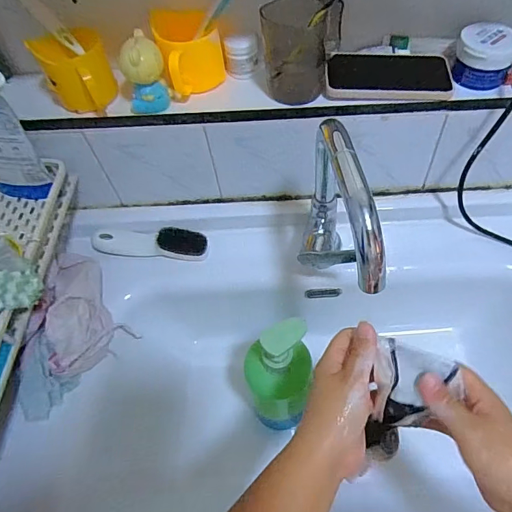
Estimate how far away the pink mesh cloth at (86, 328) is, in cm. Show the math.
Edges: (25, 419), (129, 327)
Real size ≈ 17.5 cm
Size in the image = √((129 - 25)² + (419 - 327)²) = 139 px
Focal length ≈ 410 px
Depth = focal length × real size / size in the image = 410 × 17.5 / 139 = 51.6 cm
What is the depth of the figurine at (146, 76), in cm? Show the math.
Edges: (134, 28), (157, 113)
Real size ≈ 10.2 cm
Size in the image = √((157 - 134)² + (113 - 28)²) = 88 px
Depth = focal length × real size / size in the image = 410 × 10.2 / 88 = 47.5 cm
